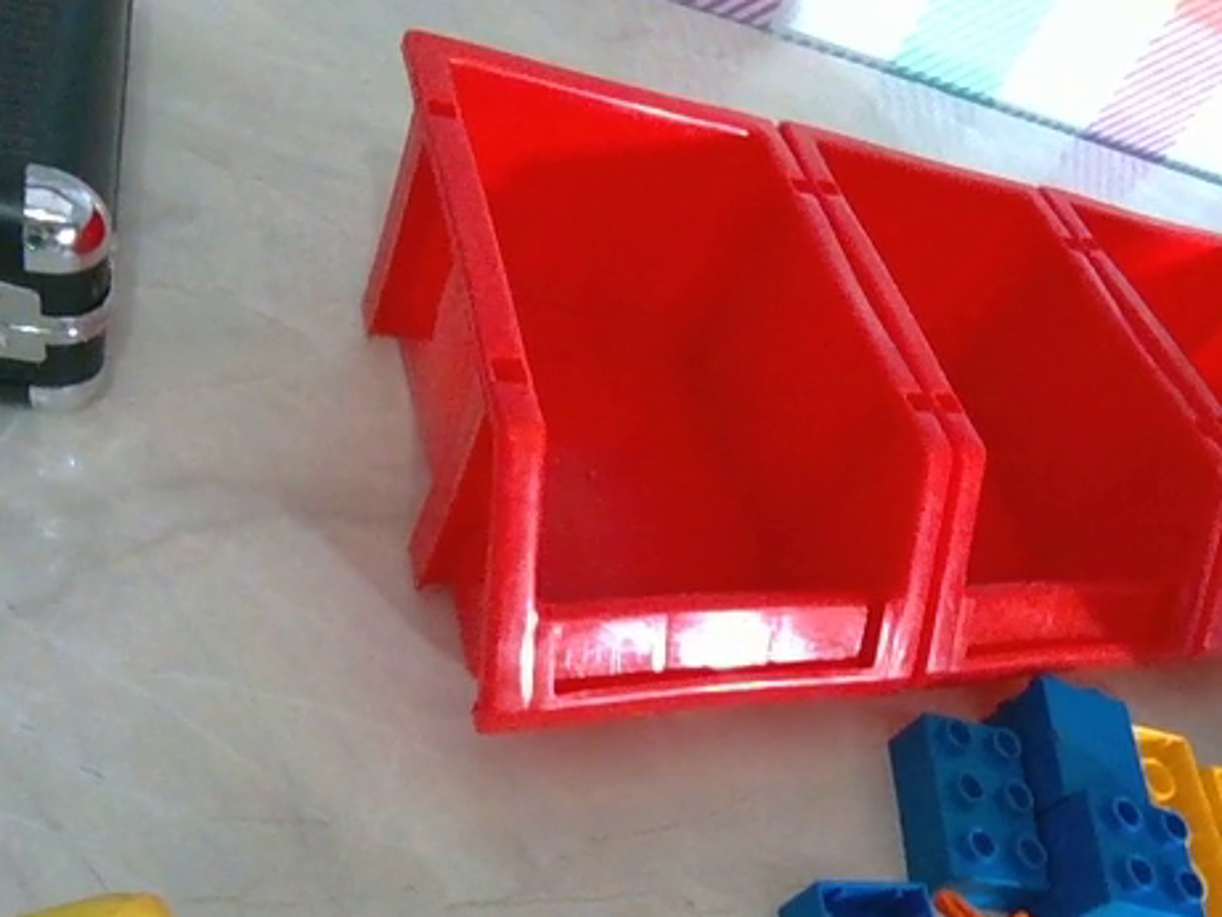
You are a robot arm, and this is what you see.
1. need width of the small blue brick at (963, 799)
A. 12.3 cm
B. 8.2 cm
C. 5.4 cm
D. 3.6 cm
D
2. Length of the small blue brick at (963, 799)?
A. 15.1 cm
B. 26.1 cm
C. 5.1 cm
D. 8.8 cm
C
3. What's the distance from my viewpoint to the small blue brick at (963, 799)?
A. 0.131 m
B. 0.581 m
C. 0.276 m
C
